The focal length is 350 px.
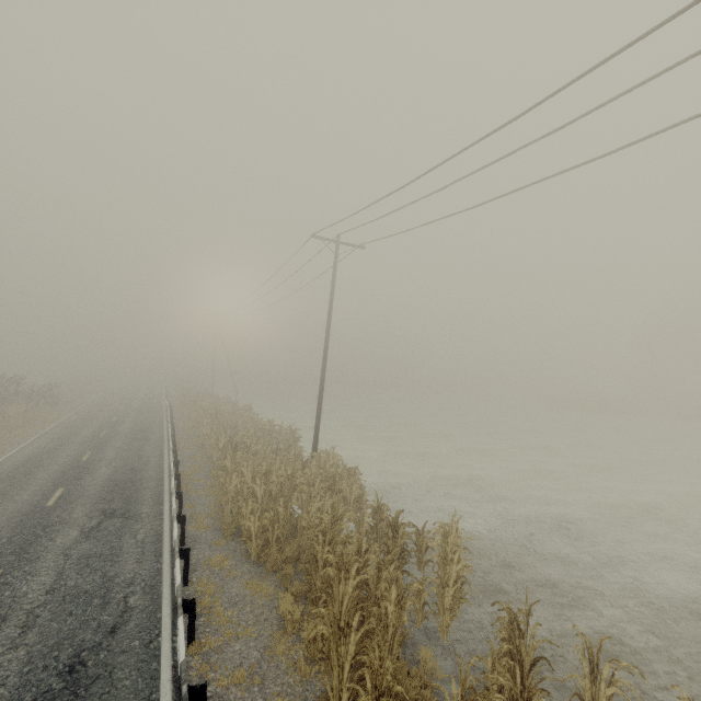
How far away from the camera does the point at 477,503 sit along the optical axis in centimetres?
1539

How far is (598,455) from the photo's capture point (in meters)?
26.2

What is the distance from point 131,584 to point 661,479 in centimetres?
2669

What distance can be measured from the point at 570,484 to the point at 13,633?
72.1 feet

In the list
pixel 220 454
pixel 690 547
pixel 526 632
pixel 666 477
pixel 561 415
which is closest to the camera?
pixel 526 632

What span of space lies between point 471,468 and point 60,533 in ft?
63.3

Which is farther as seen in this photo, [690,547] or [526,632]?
[690,547]

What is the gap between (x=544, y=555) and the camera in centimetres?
1118

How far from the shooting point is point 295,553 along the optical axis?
9703 millimetres

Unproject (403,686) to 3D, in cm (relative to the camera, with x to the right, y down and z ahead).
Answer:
(89, 564, 589)

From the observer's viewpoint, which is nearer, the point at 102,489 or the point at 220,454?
the point at 102,489

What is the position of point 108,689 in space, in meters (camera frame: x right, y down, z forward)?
(-3.93, 5.51, 5.70)

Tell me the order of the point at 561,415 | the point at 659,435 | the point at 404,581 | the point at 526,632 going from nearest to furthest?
the point at 526,632 → the point at 404,581 → the point at 659,435 → the point at 561,415

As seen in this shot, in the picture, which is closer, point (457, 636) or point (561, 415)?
point (457, 636)

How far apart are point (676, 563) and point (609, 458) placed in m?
16.6

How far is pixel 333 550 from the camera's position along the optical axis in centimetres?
836

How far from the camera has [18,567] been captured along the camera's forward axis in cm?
865

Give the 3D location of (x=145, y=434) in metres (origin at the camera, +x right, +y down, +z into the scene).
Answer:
(-13.85, 5.65, 23.64)

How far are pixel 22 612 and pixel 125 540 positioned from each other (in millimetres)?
3021

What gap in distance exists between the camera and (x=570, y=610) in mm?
8688

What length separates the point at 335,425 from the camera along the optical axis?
34062mm
